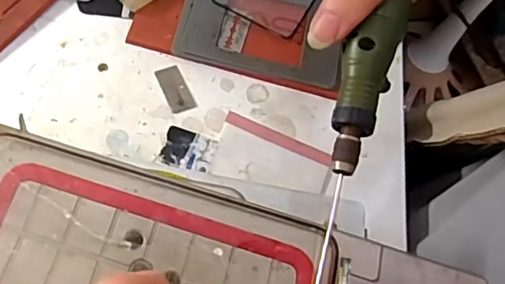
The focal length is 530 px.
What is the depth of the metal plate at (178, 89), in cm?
39.5
